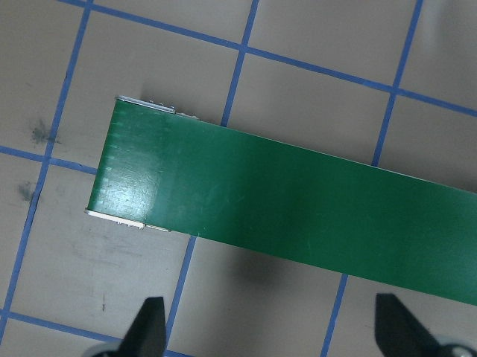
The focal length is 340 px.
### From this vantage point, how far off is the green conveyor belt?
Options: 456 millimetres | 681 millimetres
456 millimetres

